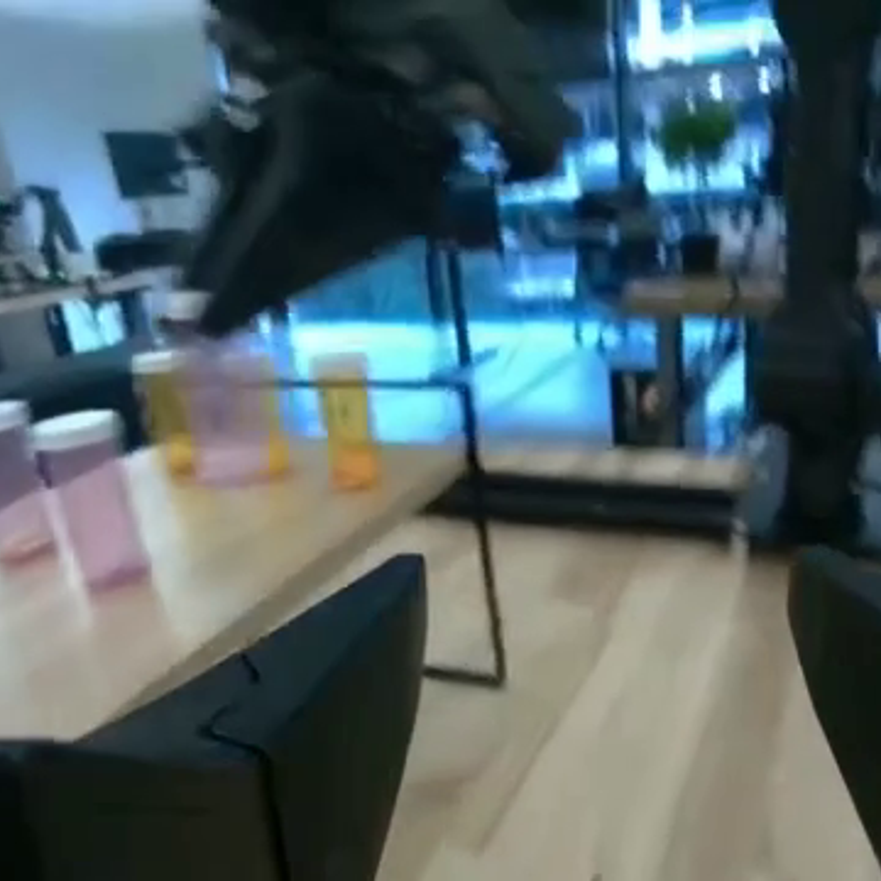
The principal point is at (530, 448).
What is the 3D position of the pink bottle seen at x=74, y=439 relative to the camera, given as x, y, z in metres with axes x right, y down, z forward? [-0.157, -0.003, 0.271]
